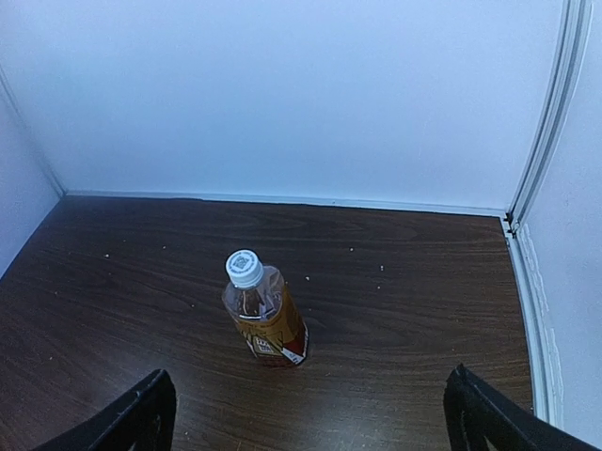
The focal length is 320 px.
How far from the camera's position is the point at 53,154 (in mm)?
686

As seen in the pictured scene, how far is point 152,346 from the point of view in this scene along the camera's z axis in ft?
1.353

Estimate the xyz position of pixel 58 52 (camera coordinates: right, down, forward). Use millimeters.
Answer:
(-523, -364, 465)

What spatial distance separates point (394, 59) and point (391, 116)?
0.092 m

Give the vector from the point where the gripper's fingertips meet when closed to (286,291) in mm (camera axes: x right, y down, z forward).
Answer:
(-21, 12, 218)

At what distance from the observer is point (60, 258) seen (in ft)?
1.865

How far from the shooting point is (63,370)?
381 millimetres

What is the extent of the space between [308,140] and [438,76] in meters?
0.238

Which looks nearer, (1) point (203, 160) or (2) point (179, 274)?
(2) point (179, 274)

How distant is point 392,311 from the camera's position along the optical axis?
16.43 inches

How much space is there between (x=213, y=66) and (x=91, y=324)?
1.578 ft

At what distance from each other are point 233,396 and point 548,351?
0.438 m

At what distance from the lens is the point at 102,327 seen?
0.439 metres

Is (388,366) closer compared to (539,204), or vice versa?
(388,366)

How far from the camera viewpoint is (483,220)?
511 millimetres

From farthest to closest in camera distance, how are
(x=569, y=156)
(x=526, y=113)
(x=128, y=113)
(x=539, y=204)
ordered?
(x=128, y=113) → (x=539, y=204) → (x=526, y=113) → (x=569, y=156)

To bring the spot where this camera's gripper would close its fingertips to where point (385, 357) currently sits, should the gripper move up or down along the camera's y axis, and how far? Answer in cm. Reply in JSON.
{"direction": "down", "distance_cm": 11.5}

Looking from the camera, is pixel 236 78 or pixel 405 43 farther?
pixel 236 78

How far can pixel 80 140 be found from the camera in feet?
2.066

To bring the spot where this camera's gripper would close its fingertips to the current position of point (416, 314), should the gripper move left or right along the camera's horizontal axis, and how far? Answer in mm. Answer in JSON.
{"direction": "right", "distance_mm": 149}

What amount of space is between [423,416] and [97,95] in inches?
31.11

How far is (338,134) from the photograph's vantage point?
0.508 metres

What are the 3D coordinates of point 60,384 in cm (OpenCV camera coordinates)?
(-39.6, 26.0, 36.3)

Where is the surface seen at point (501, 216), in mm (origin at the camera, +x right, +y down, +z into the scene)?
(368, -14, 523)

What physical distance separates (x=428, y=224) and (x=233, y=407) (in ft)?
1.364

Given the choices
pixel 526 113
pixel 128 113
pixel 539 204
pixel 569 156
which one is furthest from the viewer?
pixel 128 113

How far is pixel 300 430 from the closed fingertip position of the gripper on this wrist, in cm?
29.3
